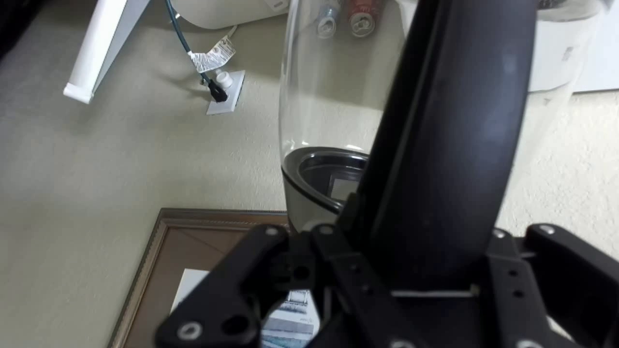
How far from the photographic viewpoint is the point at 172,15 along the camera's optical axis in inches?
25.38

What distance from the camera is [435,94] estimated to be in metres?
0.099

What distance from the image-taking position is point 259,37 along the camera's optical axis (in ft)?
2.714

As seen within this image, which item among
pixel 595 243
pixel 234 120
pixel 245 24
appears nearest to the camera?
pixel 595 243

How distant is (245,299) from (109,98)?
1027mm

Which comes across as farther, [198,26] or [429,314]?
[198,26]

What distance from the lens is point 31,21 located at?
4.681 feet

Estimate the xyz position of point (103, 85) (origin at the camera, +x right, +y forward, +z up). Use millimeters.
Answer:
(-582, 991, 250)

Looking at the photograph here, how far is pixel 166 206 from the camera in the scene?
2.234 ft

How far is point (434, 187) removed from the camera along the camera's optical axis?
102mm

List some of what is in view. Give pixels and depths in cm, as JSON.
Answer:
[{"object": "handle", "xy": [450, 121], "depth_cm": 9.8}]

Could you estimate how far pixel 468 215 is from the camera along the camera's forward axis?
0.339ft

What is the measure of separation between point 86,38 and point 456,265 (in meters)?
0.623

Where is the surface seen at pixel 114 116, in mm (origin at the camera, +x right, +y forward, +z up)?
(-498, 896, 148)

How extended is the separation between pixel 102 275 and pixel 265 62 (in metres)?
0.532

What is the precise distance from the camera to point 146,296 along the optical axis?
0.581 meters

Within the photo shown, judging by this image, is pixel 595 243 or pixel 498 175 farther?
pixel 595 243

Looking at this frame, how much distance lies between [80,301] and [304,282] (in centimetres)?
70.0
